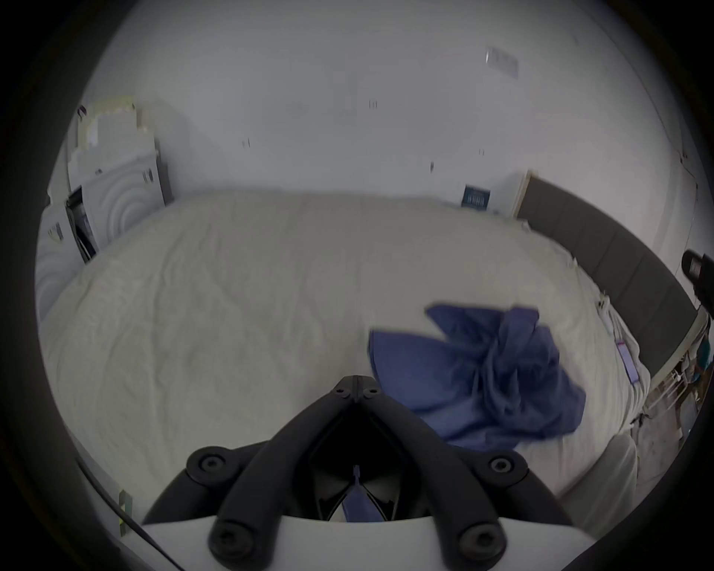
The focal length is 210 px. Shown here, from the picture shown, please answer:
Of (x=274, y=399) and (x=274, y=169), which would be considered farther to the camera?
(x=274, y=169)

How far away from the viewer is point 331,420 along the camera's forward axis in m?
0.07

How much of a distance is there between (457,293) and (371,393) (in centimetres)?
36.8

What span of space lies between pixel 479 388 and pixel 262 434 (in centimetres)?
27.9

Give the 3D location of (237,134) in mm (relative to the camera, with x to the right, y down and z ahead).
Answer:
(-627, -797, 795)

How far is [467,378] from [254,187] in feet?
4.05

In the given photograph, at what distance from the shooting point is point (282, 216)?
0.63 m

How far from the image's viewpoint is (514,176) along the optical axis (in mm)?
917

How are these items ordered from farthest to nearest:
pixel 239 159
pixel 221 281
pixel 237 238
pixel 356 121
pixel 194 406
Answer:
1. pixel 239 159
2. pixel 356 121
3. pixel 237 238
4. pixel 221 281
5. pixel 194 406

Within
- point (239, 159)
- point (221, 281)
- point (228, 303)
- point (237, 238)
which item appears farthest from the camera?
point (239, 159)

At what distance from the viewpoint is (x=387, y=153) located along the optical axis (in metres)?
0.91

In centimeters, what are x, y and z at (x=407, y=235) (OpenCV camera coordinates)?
(14.3, -14.4, 58.1)

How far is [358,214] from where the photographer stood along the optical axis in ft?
2.23

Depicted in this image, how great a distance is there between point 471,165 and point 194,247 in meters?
1.28

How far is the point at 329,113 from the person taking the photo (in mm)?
777

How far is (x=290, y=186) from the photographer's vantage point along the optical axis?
1004mm

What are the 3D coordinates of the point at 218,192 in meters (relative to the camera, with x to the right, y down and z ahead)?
(-0.769, -0.519, 0.922)

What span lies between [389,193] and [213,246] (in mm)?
885

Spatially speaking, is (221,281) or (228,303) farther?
(221,281)

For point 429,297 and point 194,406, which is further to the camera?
point 429,297

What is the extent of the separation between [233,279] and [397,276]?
0.33 meters

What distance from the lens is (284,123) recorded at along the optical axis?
0.80 meters

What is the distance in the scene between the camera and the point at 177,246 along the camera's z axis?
45.4 centimetres
